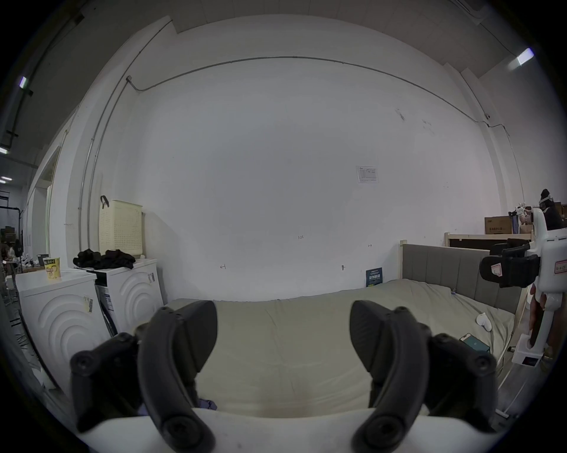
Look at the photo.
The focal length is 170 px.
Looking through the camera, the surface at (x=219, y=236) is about 1.30 m away.
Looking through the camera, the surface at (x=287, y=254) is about 1.31 m away.
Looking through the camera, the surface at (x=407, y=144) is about 1.41 m away.
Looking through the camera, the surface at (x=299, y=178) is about 1.34 m away.
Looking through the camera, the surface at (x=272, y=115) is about 1.36 m away.
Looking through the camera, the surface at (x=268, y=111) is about 1.36 m away.
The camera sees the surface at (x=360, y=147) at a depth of 1.38 m.
